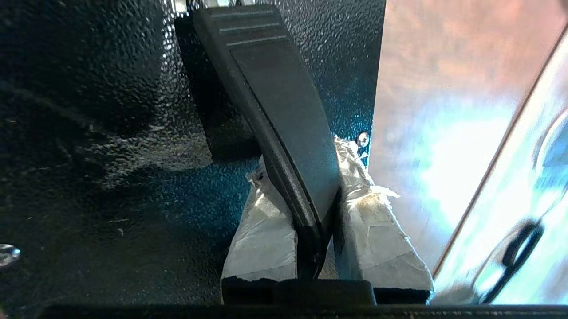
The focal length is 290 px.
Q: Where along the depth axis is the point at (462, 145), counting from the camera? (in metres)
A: 0.565
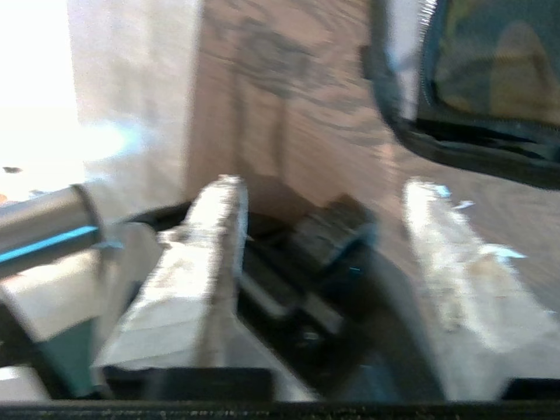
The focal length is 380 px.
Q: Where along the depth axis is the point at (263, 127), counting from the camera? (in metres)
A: 0.564
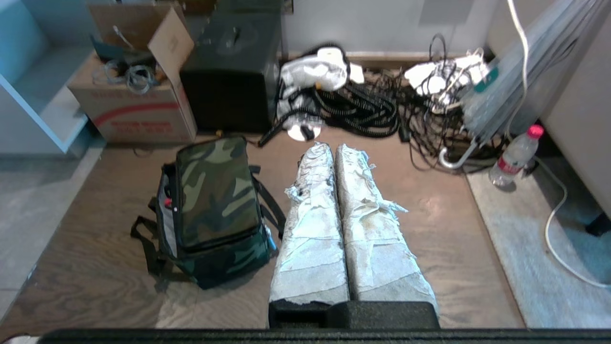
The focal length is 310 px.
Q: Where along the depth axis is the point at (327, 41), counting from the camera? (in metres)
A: 1.194
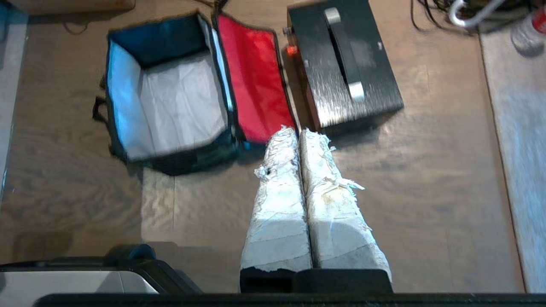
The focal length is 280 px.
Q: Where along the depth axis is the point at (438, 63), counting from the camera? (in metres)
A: 0.649
